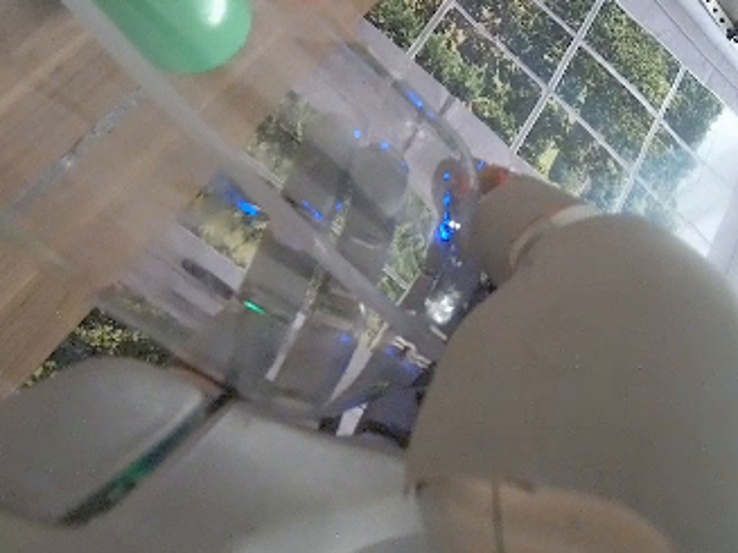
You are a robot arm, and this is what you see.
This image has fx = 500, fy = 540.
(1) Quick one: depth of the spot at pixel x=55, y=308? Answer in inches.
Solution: Around 19.5 in.
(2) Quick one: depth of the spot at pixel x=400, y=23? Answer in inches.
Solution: Around 30.3 in.
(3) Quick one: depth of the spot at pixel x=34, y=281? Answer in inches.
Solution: Around 16.8 in.
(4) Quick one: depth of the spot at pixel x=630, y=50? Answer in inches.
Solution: Around 34.3 in.
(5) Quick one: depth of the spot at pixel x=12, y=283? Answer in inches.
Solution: Around 15.8 in.
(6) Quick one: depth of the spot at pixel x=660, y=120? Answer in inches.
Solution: Around 33.6 in.
